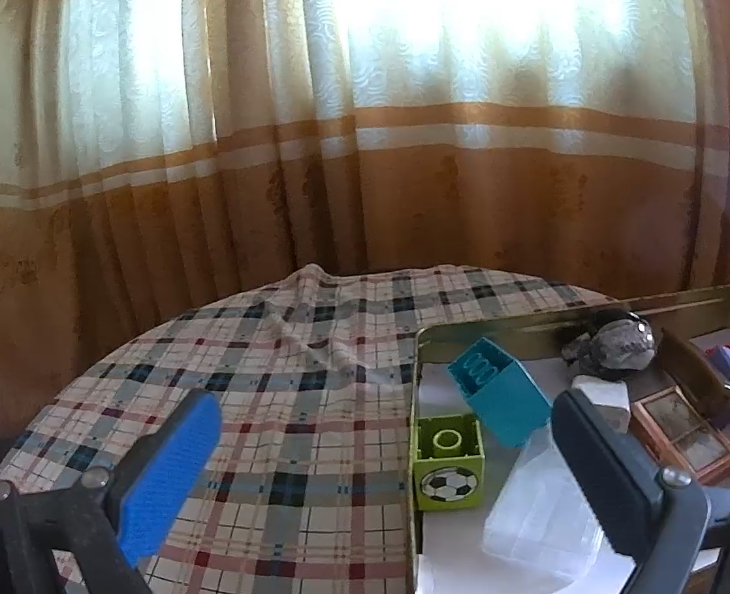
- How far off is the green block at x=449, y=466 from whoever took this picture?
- It's roughly 16.5 centimetres from the lens.
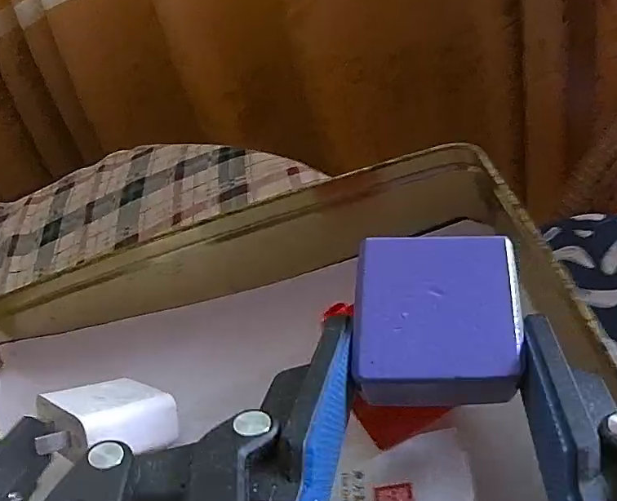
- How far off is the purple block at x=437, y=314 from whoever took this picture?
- It's roughly 11.0 centimetres from the lens.
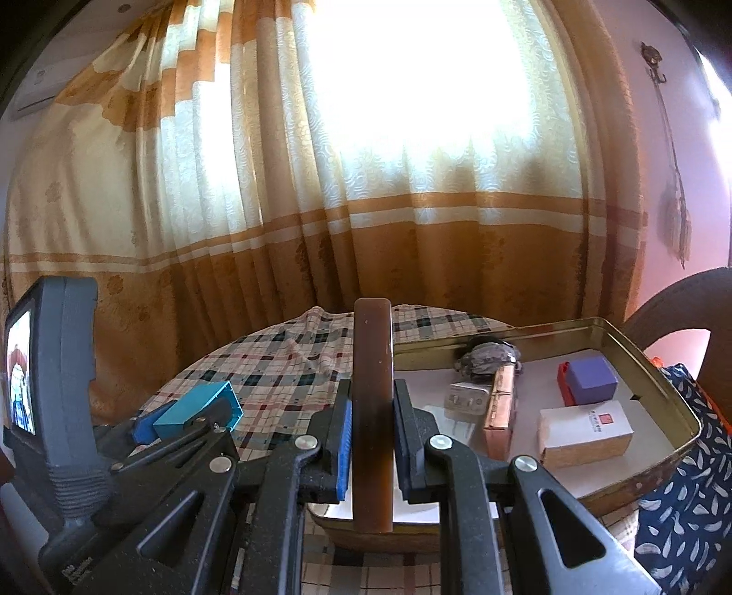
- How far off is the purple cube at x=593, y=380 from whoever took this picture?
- It's roughly 16.9 centimetres from the lens.
